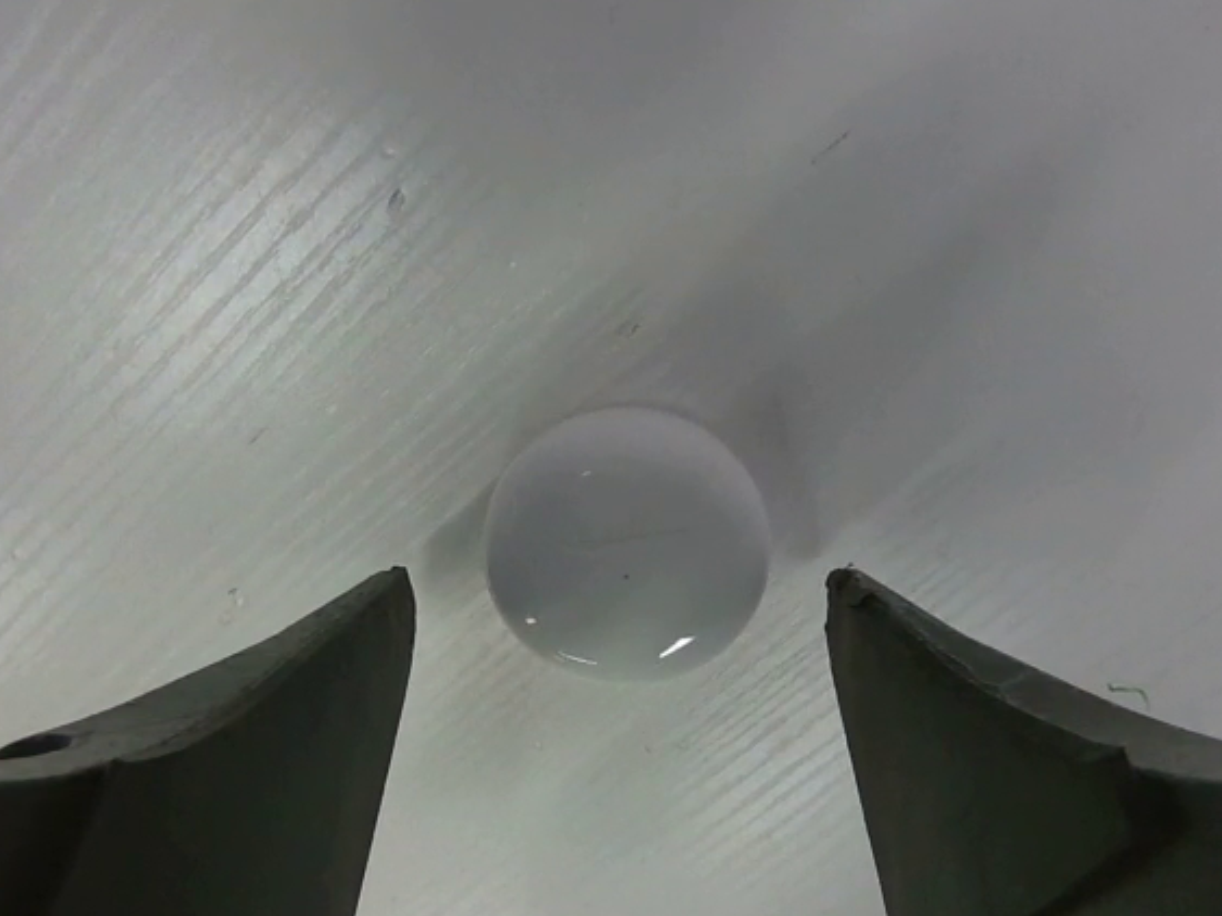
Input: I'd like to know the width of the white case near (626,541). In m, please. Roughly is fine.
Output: 0.05 m
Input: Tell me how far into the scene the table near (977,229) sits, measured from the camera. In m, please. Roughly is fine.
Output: 0.14 m
